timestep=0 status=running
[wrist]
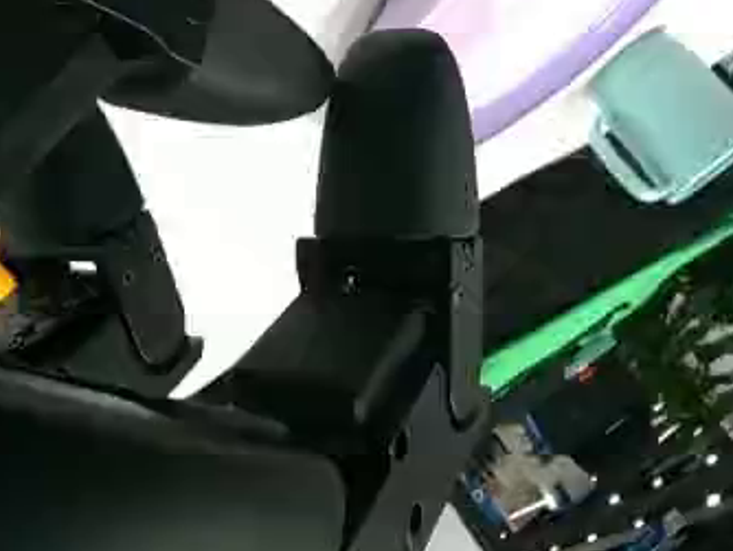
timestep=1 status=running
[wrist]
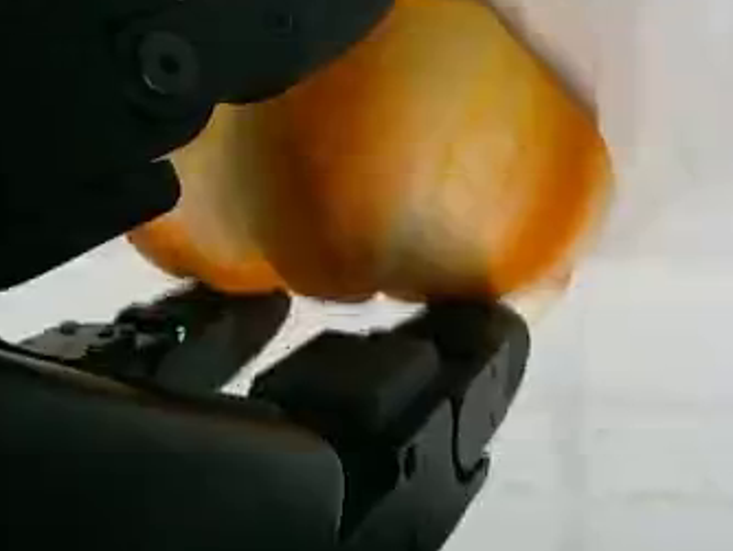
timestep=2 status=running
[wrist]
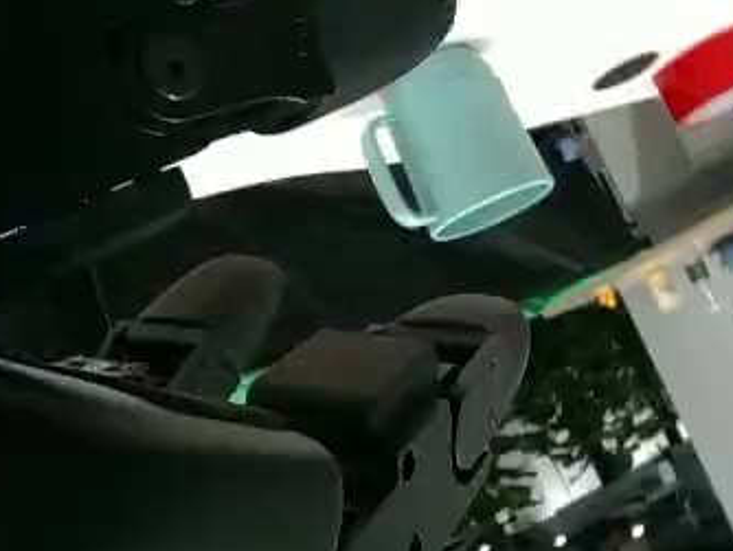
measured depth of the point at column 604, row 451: 169.4 in
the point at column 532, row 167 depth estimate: 19.1 in
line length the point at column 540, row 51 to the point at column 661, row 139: 70.2 in
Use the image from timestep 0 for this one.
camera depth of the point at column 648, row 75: 21.6 in
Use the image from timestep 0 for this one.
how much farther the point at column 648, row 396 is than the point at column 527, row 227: 125.6 in
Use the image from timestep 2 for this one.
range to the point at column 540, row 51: 22.4 in
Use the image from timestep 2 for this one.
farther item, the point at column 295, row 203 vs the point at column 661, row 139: the point at column 661, row 139
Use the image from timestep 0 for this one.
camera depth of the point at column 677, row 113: 21.3 in
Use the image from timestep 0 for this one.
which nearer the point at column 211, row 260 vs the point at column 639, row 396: the point at column 211, row 260
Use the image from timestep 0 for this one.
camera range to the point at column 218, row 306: 19.9 in
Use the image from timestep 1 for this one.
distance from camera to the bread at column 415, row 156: 5.7 in
